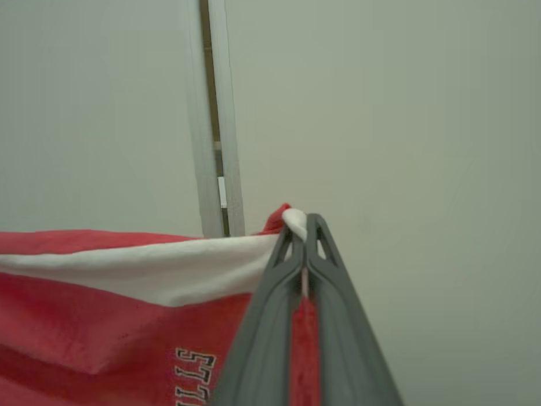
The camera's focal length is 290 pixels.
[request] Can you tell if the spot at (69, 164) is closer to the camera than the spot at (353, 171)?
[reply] No
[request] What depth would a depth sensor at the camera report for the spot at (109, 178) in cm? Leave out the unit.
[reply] 59.1
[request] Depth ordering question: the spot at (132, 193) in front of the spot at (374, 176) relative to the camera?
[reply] No
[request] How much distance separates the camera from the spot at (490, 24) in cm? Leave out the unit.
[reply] 43.7
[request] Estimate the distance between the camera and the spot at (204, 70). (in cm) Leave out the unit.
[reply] 54.3
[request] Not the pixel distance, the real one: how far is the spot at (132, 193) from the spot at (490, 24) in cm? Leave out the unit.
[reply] 71.7
